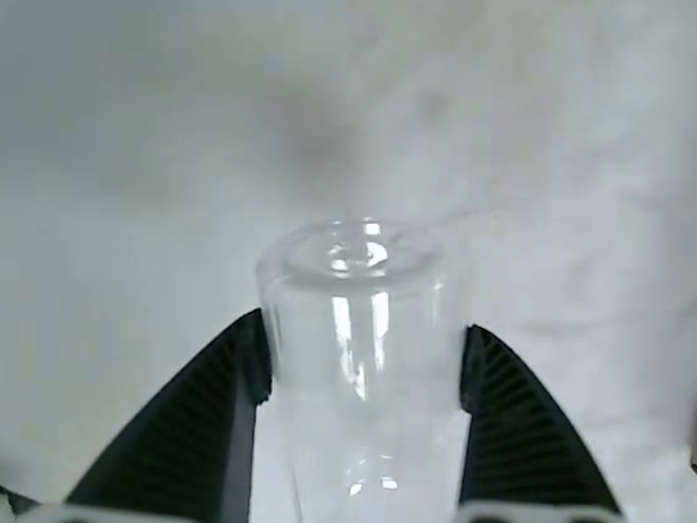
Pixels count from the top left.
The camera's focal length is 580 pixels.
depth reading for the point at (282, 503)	18.0 cm
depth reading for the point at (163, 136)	14.3 cm
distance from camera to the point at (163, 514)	8.0 cm
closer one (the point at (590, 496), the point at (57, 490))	the point at (590, 496)
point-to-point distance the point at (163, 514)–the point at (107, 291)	8.7 cm
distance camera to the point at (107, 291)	15.4 cm
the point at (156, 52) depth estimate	13.8 cm
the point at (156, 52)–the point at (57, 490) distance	12.8 cm
